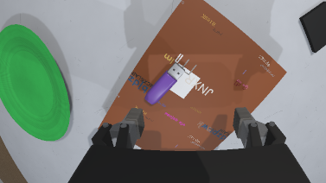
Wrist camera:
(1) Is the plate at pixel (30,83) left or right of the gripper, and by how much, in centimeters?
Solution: left 24.6 centimeters
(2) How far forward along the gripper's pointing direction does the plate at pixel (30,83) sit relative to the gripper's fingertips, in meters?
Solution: 0.059 meters
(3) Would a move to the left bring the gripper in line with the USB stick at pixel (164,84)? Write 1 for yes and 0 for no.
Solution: 1
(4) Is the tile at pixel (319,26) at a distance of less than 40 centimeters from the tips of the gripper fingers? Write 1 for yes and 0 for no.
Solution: 1
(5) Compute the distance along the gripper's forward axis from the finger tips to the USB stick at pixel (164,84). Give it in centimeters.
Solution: 2.2 centimeters
